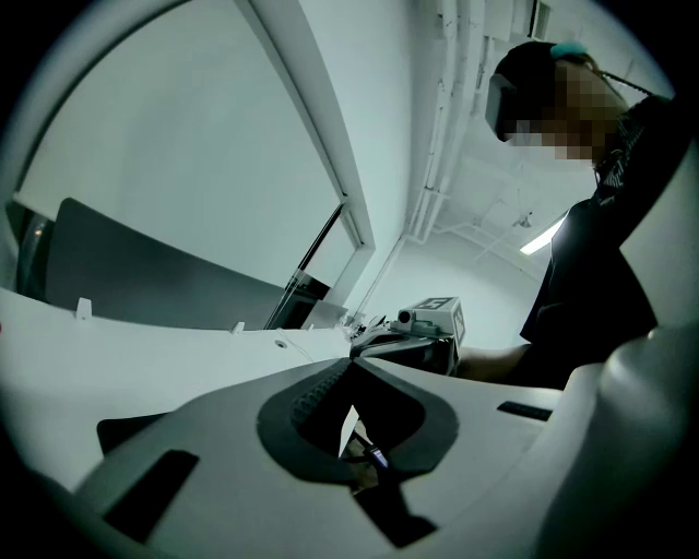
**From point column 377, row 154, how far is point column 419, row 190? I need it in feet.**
4.0ft

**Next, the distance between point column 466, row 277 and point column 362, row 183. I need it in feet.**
9.3ft

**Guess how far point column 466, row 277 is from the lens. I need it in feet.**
9.0ft

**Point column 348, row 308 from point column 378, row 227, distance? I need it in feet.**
3.5ft

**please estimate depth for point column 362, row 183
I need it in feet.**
3.1ft

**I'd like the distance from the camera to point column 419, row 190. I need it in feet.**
6.0ft

